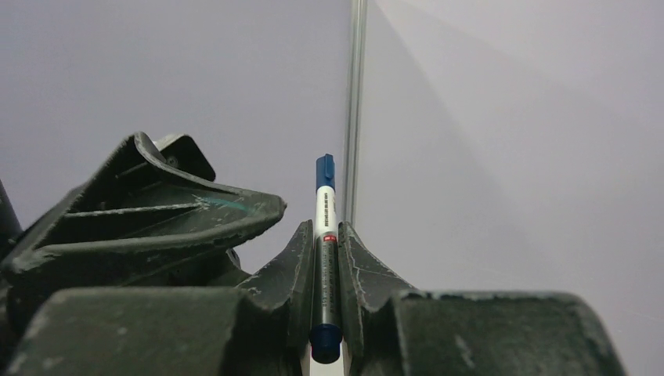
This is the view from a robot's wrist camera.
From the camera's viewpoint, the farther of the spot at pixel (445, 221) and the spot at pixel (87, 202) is the spot at pixel (445, 221).
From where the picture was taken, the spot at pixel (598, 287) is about 58 cm away.
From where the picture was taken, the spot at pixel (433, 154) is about 77 cm away.
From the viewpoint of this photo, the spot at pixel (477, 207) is 71 cm away.
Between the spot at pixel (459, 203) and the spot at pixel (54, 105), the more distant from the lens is the spot at pixel (459, 203).
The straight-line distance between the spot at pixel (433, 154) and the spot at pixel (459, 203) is 12 cm.
